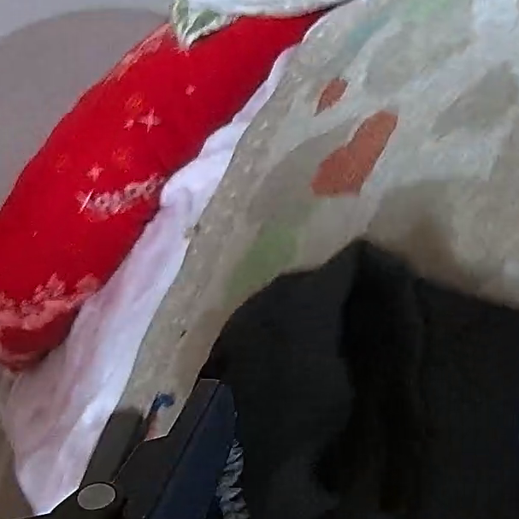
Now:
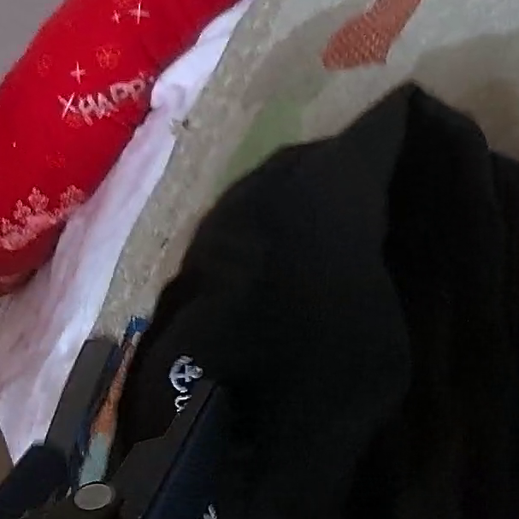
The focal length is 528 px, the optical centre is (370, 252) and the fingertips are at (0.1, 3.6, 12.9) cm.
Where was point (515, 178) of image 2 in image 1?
[429, 298]
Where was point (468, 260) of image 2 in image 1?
[395, 351]
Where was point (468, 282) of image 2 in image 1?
[396, 364]
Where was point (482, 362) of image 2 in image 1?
[403, 408]
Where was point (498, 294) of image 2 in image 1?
[413, 370]
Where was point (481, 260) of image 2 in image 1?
[403, 350]
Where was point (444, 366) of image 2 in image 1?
[380, 411]
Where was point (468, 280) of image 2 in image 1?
[396, 362]
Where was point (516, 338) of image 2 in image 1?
[424, 394]
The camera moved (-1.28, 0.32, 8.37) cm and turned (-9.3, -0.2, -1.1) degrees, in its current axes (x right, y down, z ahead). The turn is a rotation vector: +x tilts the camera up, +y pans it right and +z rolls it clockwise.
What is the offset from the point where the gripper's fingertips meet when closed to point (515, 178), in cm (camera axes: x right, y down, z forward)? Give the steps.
Match in image 1: (429, 298)
Lens distortion: small
Corrected for the turn = (429, 298) rotated by (9.3, 0.2, 1.1) degrees = (431, 213)
Parallax in x = 431 − 515 = -84 px
Pixels from centre = 431 − 370 = 61 px
Depth = (focal length × move right − pixels from centre × move ahead) / parallax = (528 × (-1.28) − 61 × 8.37) / (-84) = (-675.84 − 510.57) / (-84) = -1186.41 / (-84) = 14.1 cm
Right of the camera = (x − centre x) × depth / focal length = (515 − 370) × 14.1 / 528 = 3.9 cm
Down from the camera = (y − centre y) × depth / focal length = (178 − 252) × 14.1 / 528 = -2.0 cm
Offset = (right, down, depth) − fingertips = (3.9, -2.0, 14.1) − (0.1, 3.6, 12.9) = (3.8, -5.6, 1.2) cm
Between the fingers? no
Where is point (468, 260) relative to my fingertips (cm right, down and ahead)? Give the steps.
Match in image 1: (395, 351)
Lens distortion: small
Corrected for the turn = (395, 351) rotated by (9.3, 0.2, 1.1) degrees = (395, 265)
Parallax in x = 395 − 468 = -73 px
Pixels from centre = 395 − 370 = 25 px
Depth = (focal length × move right − pixels from centre × move ahead) / parallax = (528 × (-1.28) − 25 × 8.37) / (-73) = (-675.84 − 209.25) / (-73) = -885.09 / (-73) = 12.1 cm
Right of the camera = (x − centre x) × depth / focal length = (468 − 370) × 12.1 / 528 = 2.2 cm
Down from the camera = (y − centre y) × depth / focal length = (260 − 252) × 12.1 / 528 = 0.2 cm
Offset = (right, down, depth) − fingertips = (2.2, 0.2, 12.1) − (0.1, 3.6, 12.9) = (2.1, -3.4, -0.8) cm
Between the fingers? no
